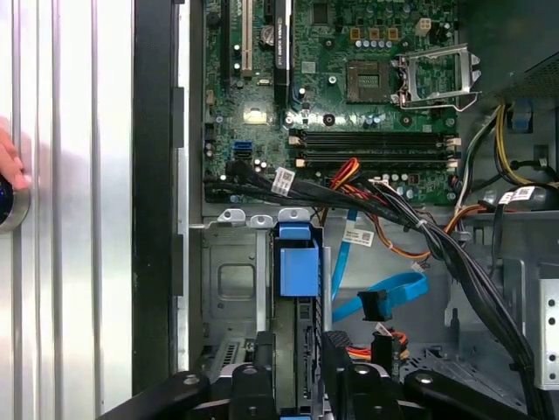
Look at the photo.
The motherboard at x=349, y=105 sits 33.6 centimeters from the camera.
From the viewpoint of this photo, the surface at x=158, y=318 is 17.2 centimeters away.
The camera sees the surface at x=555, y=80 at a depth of 27.4 centimeters.
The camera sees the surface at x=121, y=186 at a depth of 35.0 centimeters.
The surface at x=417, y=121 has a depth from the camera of 33.6 centimeters.
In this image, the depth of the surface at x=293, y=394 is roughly 19.4 centimeters.
